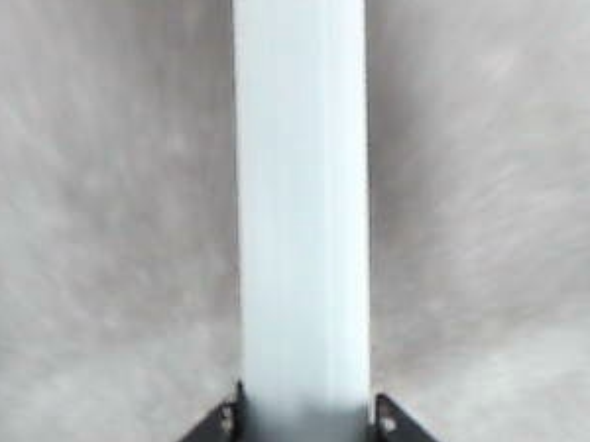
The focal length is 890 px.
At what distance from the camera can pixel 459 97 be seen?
0.22 meters

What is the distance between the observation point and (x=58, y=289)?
0.21 meters

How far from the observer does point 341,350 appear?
117 mm

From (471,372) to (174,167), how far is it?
0.09 metres

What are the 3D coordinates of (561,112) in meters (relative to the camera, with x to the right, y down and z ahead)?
(0.066, -0.027, 0.221)

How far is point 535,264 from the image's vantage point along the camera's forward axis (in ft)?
0.71

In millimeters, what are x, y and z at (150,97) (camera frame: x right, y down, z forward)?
(-35, -30, 215)

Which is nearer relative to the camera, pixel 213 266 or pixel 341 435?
pixel 341 435

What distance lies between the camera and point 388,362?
21.1cm

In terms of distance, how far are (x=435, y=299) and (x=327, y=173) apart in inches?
4.09

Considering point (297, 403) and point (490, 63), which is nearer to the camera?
point (297, 403)

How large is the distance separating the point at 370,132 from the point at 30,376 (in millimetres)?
98

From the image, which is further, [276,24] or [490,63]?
[490,63]

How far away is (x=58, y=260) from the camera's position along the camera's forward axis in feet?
0.69

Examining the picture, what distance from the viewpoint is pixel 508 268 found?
0.21m

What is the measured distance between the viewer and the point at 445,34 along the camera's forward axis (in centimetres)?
22.2

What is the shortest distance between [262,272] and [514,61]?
12.8 centimetres

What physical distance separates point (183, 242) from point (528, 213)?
0.08m

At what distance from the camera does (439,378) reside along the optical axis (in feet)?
0.69

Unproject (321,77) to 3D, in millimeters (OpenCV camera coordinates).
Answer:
(3, -19, 117)

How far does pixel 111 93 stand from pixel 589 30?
119mm
